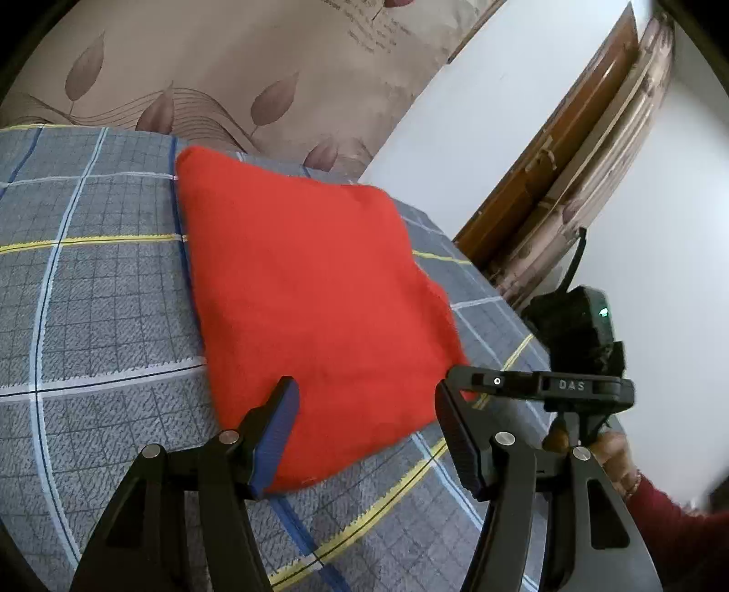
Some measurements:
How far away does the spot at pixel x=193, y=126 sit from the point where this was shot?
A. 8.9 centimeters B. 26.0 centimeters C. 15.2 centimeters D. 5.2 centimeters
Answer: B.
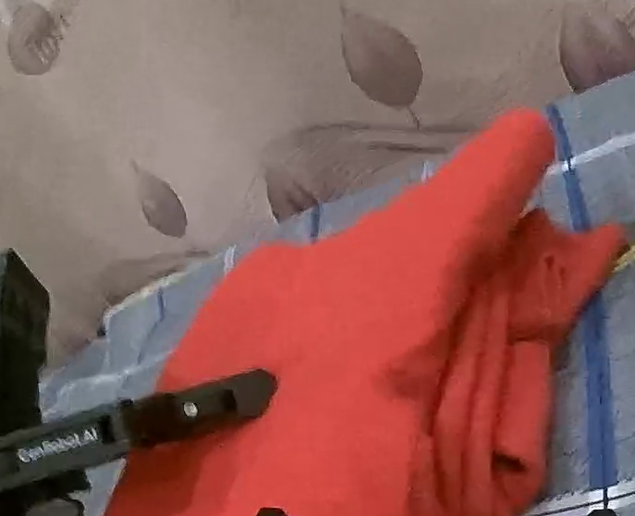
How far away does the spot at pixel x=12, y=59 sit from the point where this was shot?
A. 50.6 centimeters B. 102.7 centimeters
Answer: A.
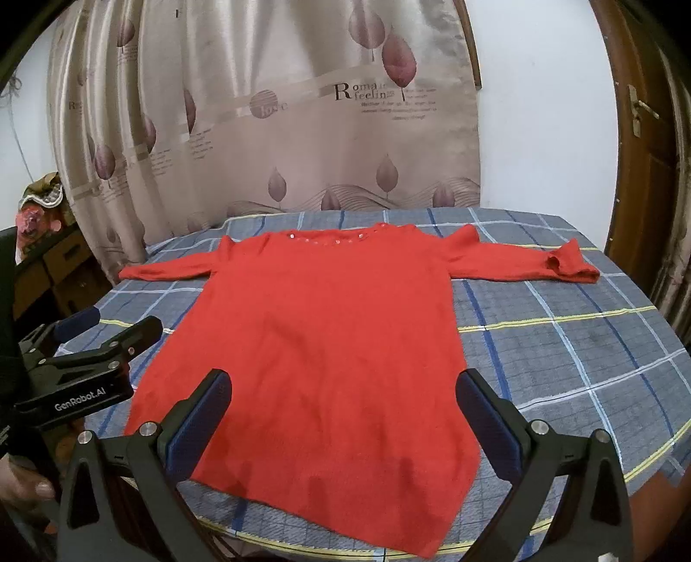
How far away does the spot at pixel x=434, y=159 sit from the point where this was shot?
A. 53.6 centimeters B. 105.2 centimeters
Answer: A.
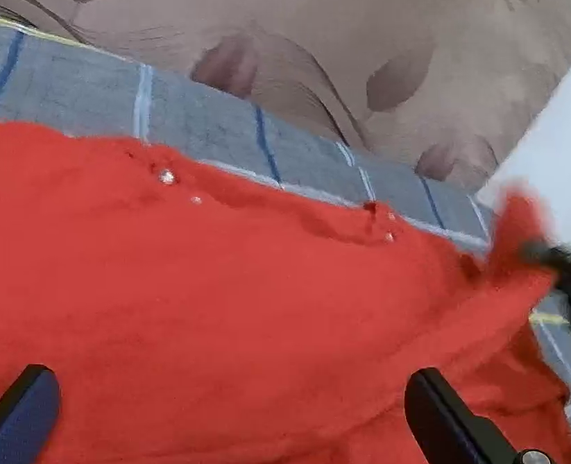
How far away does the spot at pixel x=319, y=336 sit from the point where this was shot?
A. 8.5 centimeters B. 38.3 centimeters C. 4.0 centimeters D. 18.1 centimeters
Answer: D.
